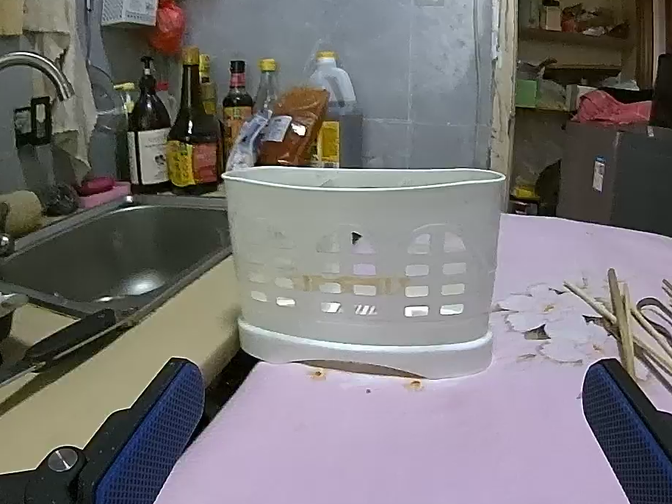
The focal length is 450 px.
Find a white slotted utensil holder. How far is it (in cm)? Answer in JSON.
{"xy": [365, 268], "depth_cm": 26.9}
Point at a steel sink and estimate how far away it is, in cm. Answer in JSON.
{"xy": [123, 253], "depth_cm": 67.8}
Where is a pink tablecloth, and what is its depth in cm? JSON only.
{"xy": [387, 474], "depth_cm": 20.1}
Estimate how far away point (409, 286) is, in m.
0.271
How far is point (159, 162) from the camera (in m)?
0.750
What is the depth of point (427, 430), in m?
0.234
